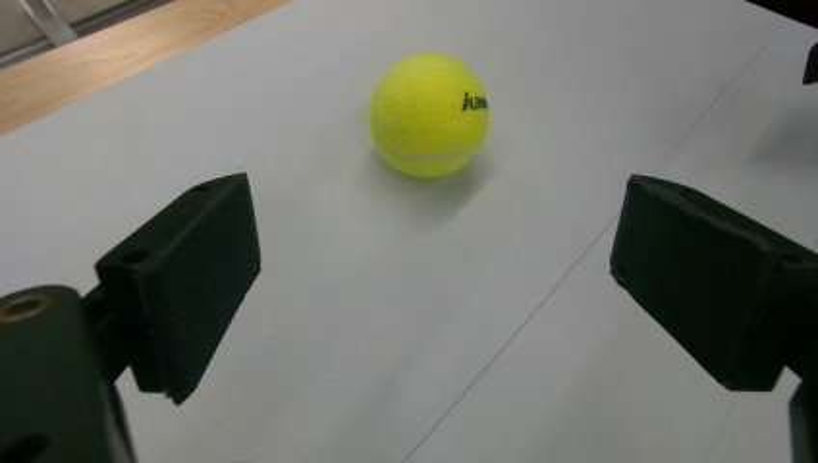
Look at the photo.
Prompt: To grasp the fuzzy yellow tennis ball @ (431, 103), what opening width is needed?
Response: Just about 6.2cm.

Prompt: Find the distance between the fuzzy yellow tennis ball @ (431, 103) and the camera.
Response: Looks like 20.1cm.

